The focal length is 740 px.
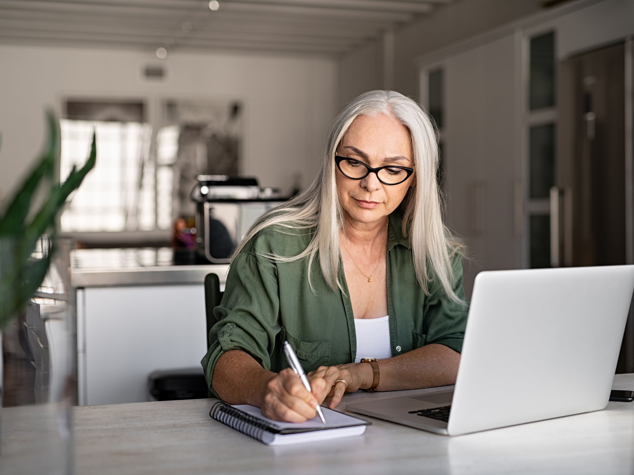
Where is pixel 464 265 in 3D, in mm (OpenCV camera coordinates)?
(394, 74, 1977)

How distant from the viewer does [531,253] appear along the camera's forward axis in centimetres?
433

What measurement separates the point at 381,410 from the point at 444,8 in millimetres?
5712

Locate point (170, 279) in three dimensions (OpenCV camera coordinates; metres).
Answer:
(-0.50, 0.14, 2.53)

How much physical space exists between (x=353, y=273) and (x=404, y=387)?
344 millimetres

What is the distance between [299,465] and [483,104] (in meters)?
4.20

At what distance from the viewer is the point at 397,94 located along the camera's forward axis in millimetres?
1645

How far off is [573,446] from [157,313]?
5.87 feet

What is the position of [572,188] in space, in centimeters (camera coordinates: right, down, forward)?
(130, -25, 375)

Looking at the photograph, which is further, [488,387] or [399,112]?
[399,112]

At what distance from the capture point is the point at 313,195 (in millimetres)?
1706

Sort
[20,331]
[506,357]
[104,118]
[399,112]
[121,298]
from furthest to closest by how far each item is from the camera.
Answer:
[104,118], [121,298], [399,112], [506,357], [20,331]

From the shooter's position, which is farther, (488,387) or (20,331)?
(488,387)

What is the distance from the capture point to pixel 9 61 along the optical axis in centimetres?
770

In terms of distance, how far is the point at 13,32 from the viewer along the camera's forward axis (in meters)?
7.16

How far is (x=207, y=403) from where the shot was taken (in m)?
1.28

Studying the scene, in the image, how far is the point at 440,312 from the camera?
1.67 metres

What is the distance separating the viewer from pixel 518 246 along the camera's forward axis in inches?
173

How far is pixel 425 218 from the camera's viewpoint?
1.71 m

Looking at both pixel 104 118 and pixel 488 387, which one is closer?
pixel 488 387

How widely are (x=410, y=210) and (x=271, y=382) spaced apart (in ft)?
2.49

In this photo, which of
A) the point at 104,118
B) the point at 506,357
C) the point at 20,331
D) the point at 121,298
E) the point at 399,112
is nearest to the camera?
the point at 20,331

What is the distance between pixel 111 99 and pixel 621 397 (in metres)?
7.43
